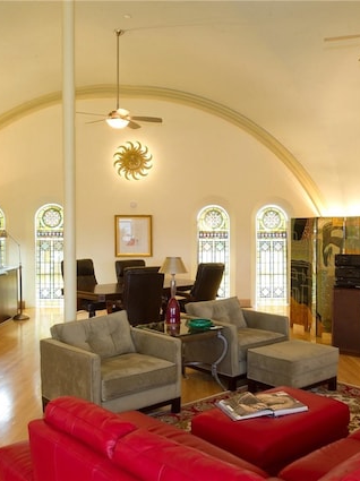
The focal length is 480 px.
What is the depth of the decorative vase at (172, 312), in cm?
461.3
